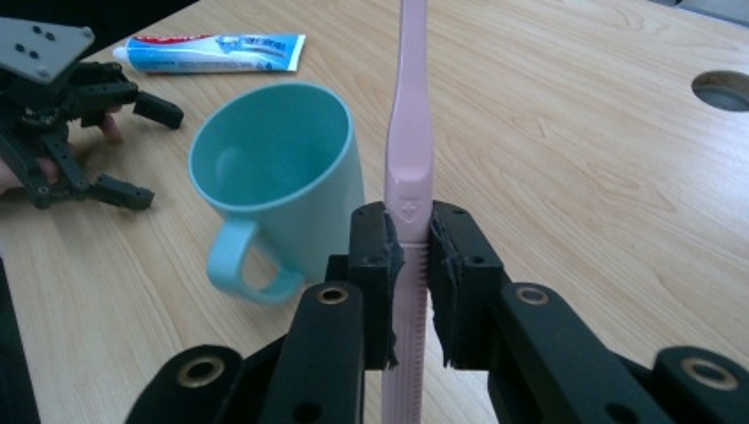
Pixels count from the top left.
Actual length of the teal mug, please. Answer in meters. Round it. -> 0.12 meters
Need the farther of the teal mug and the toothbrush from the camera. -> the teal mug
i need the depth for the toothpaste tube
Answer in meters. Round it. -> 0.39 meters
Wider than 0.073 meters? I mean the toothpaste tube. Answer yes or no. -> no
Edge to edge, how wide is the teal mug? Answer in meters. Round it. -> 0.07 meters
